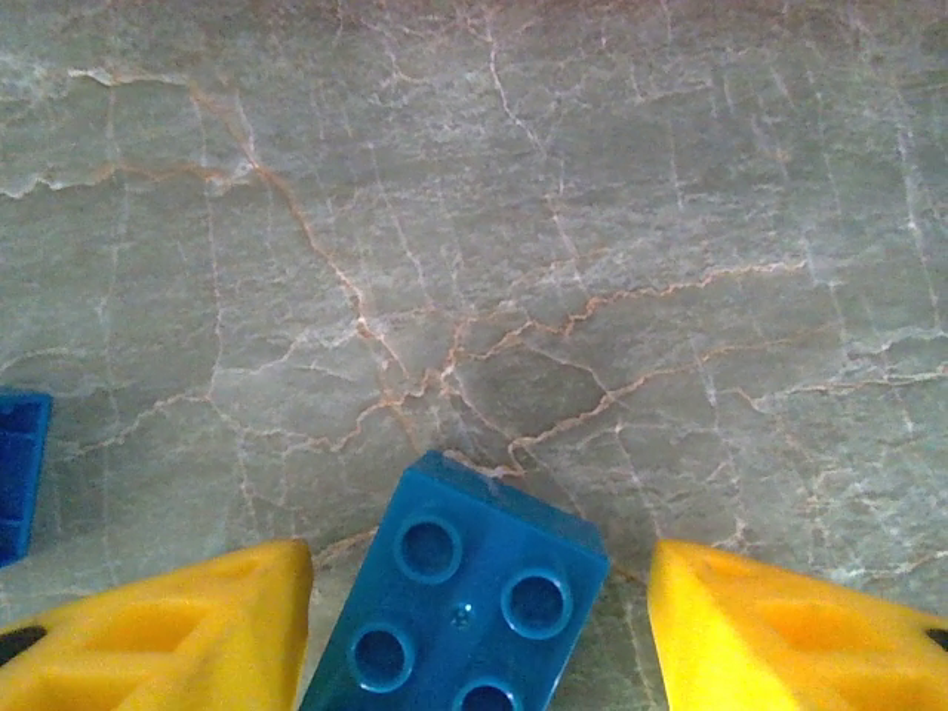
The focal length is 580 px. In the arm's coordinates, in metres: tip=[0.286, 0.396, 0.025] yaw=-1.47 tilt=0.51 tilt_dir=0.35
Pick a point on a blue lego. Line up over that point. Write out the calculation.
Blue lego: at (461, 594)
Spot straight below the gripper: (482, 568)
Offset right in the image: about -0.001 m
Offset up in the image: about 0.001 m
Image right, in the arm's axes = (cos(yaw), sin(yaw)) = (cos(-1.47), sin(-1.47)) = (0.101, -0.995)
Image up, in the arm's axes = (-sin(yaw), cos(yaw)) = (0.995, 0.101)
Move = offset right * image right + offset up * image up = -0.001 * (0.101, -0.995) + 0.001 * (0.995, 0.101) = (0.001, 0.001) m
Goal = tip + move = (0.286, 0.396) + (0.001, 0.001) = (0.287, 0.397) m
Length of the move = sqrt(0.001^2 + 0.001^2) = 0.001 m
Lined up to begin with (within 0.02 m)? 0.001 < 0.02, so yes
